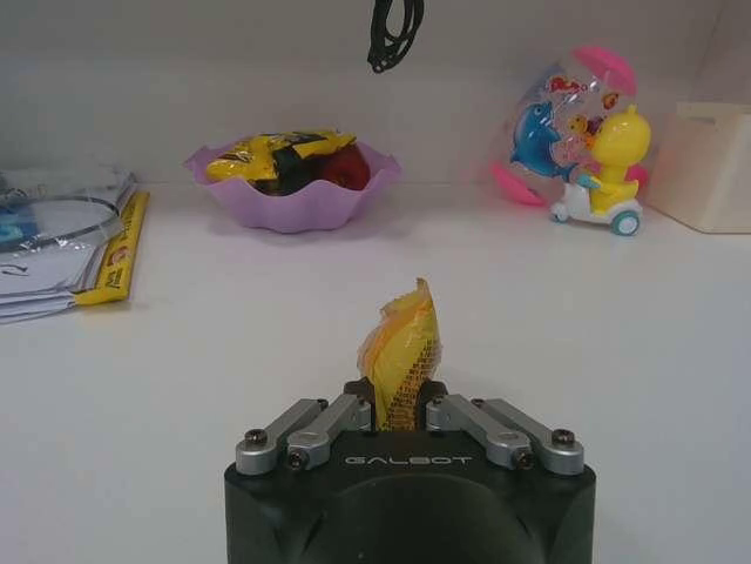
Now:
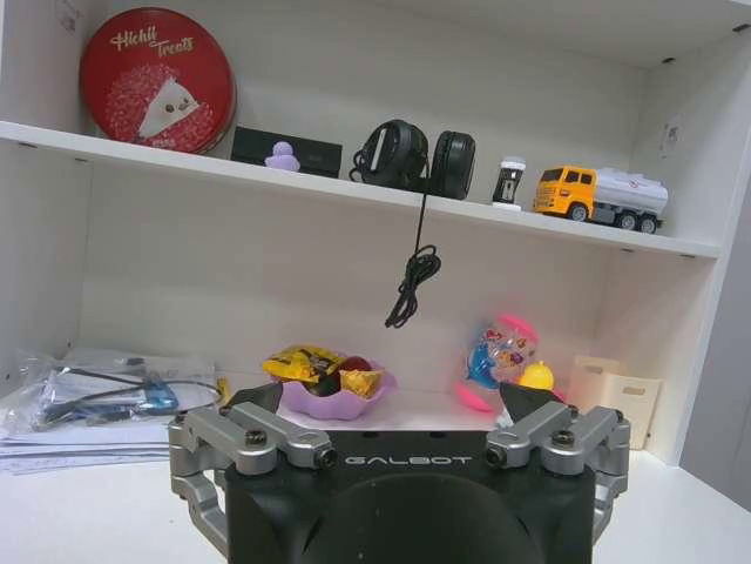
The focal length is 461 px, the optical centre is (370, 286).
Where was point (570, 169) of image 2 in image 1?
out of view
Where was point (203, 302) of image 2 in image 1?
[85, 77]
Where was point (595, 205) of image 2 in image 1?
out of view
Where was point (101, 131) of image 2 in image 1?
out of view
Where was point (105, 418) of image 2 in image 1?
out of view
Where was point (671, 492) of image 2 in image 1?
out of view
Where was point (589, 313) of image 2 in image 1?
[698, 34]
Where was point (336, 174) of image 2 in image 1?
out of view
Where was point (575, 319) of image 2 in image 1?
[673, 47]
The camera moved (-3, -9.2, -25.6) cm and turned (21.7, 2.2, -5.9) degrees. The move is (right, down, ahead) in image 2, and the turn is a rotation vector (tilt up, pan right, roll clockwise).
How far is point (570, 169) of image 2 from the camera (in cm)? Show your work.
Match in image 1: out of view, so can't triangulate
Depth by eye: about 69.1 cm
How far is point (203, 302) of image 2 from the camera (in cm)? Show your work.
Match in image 1: (85, 77)
Lens distortion: small
Without the rotation = (85, 77) rotated by (-21.7, -2.2, 5.9) degrees = (103, 236)
Parallax in x = 103 - 203 = -100 px
Pixels from centre = 103 - 370 = -267 px
Depth = (focal length * move right - pixels from centre * move ahead) / parallax = (461 * (-3) - (-267) * (-25.6)) / (-100) = (-1383 - 6835.2) / (-100) = -8218.2 / (-100) = 82.2 cm
